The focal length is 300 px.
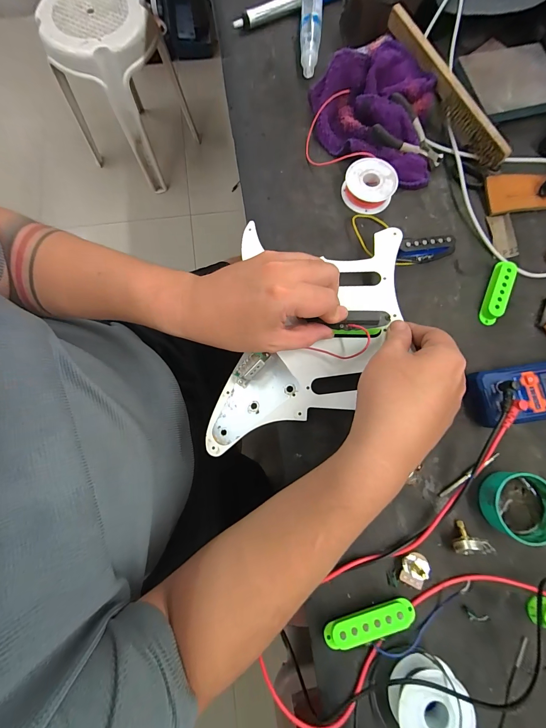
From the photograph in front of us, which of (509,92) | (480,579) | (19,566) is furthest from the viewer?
(509,92)

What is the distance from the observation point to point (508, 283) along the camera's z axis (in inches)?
13.21

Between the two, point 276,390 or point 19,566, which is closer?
point 19,566

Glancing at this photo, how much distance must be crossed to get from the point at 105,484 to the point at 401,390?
27.8cm

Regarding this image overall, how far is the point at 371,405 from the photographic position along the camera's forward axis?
0.228 metres

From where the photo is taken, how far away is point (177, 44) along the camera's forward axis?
4.729ft

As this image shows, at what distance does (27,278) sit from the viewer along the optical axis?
29.3 cm

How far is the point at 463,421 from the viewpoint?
31.7cm

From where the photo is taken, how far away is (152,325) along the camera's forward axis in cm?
29.6

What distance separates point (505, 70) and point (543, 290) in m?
0.311

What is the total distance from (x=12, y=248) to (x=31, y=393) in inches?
6.40

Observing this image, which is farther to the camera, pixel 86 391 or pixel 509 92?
pixel 509 92

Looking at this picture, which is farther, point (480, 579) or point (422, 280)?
point (422, 280)

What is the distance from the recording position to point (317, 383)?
0.312 m

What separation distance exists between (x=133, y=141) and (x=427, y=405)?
1.368 m

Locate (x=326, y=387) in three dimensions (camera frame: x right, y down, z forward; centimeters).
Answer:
(5.5, 2.4, 31.0)

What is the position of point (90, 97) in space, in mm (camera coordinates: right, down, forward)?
(-781, -1140, 1270)

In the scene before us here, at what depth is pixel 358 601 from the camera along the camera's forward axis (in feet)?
0.908

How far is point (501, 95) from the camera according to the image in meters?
0.383

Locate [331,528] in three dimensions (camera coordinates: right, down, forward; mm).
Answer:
(44, 122, 221)

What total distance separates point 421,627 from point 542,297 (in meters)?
0.372

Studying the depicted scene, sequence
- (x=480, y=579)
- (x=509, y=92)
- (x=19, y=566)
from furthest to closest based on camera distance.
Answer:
(x=509, y=92), (x=480, y=579), (x=19, y=566)

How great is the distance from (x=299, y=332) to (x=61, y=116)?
1.655m
